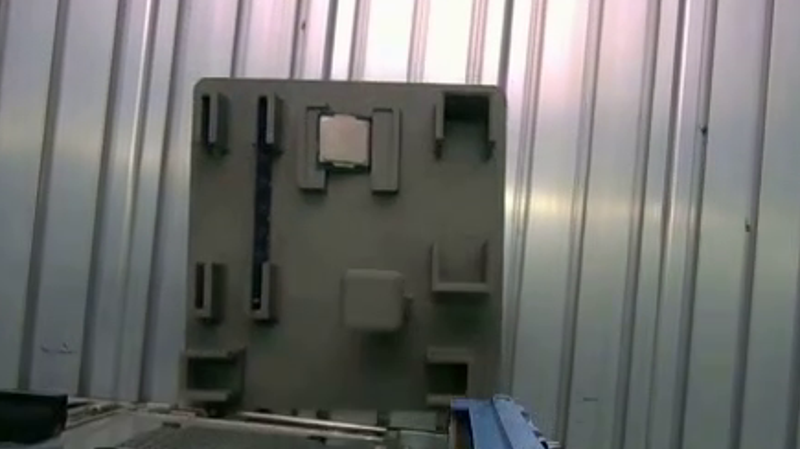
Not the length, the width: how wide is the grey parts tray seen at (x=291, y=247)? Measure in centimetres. 20.5 centimetres
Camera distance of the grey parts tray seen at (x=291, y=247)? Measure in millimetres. 480 millimetres
